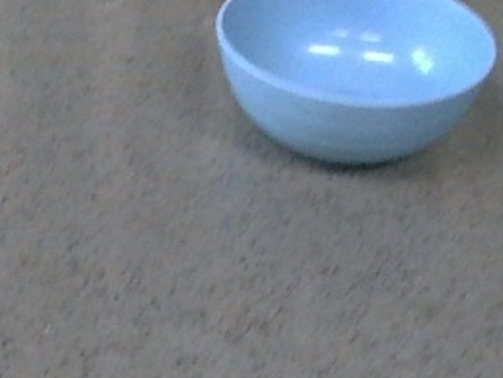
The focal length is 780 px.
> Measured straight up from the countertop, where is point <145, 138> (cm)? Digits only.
0.0
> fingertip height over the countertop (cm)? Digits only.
14.8
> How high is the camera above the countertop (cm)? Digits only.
22.8
